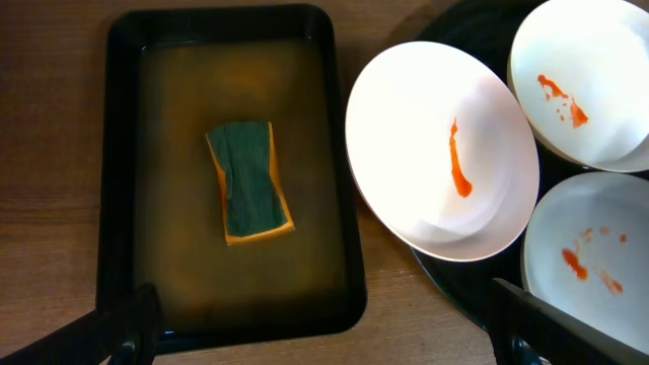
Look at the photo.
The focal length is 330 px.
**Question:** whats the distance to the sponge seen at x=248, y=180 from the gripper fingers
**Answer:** Close to 0.181 meters.

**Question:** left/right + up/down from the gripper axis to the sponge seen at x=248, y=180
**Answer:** You'd move 0.060 meters left and 0.041 meters down.

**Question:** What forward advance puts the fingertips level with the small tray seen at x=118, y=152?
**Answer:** Estimated 0.179 meters.

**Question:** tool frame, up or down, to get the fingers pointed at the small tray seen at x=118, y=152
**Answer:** Shift down.

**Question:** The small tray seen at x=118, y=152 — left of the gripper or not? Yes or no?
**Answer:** yes

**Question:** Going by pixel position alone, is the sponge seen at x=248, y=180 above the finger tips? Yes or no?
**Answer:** Yes.

